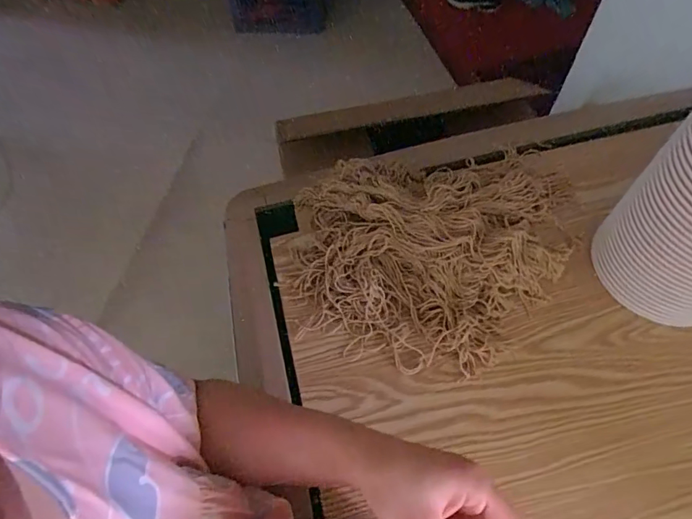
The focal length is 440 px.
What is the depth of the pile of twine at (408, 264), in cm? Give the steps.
Opposite edges: (293, 251), (573, 251)
Physical span: about 34.2 cm
Apparent span = 573 - 293 = 280 px
Depth = focal length * physical span / apparent span = 440 * 34.2 / 280 = 53.7 cm
